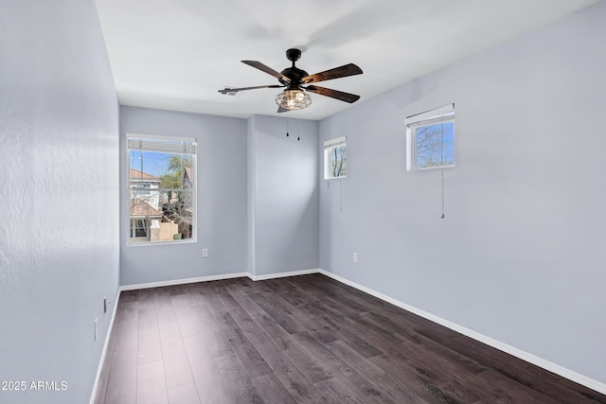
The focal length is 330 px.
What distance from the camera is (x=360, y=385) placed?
230 cm

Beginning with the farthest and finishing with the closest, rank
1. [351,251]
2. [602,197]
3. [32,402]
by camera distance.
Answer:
1. [351,251]
2. [602,197]
3. [32,402]

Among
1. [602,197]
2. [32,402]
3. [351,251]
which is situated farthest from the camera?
[351,251]

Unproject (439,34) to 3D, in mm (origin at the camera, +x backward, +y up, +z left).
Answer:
(-2648, 1352, -1104)

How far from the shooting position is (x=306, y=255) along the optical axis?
552 cm

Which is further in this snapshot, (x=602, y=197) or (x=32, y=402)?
(x=602, y=197)

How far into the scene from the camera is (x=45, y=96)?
3.72 feet

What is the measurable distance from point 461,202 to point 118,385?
3.22 meters

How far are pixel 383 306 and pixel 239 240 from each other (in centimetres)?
254

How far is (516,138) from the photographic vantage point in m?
2.72

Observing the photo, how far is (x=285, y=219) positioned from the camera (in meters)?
5.34

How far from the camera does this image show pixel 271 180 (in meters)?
5.21

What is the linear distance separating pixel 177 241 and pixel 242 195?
1227 millimetres

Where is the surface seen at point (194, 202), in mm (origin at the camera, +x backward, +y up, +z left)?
(-5066, 0, 1673)

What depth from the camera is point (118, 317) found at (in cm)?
356

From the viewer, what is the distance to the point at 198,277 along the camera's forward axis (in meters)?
5.05

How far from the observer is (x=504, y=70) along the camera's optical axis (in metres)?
2.80

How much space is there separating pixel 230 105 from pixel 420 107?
255cm

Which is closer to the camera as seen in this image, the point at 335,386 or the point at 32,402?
the point at 32,402

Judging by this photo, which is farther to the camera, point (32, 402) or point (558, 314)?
point (558, 314)

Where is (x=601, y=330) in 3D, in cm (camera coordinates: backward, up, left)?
(-222, -87, -202)

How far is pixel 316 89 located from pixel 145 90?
88.3 inches

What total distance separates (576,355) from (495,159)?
1.58 metres
